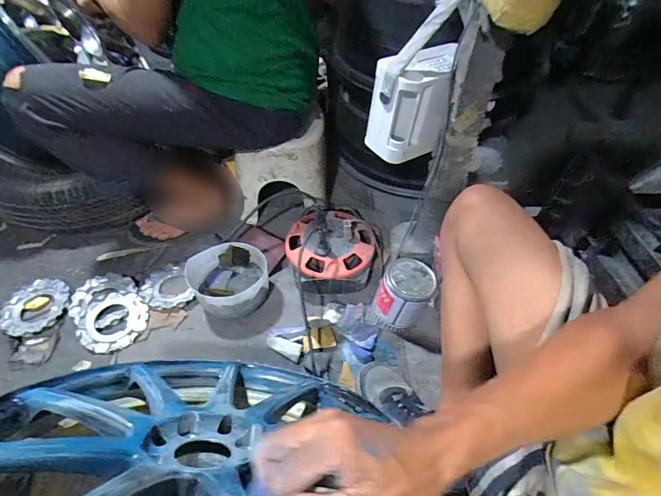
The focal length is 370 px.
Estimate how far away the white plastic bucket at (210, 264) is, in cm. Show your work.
Edge pixels: (185, 279), (269, 279)
Physical size: about 18.5 cm
Apparent size = 269 - 185 = 84 px
Distance = focal length * physical size / apparent size = 370 * 18.5 / 84 = 81.5 cm
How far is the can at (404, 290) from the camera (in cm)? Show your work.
Edge pixels: (419, 261), (390, 330)
Physical size: about 15.8 cm
Apparent size = sqrt((419 - 390)^2 + (330 - 261)^2) = 75 px
Distance = focal length * physical size / apparent size = 370 * 15.8 / 75 = 77.9 cm
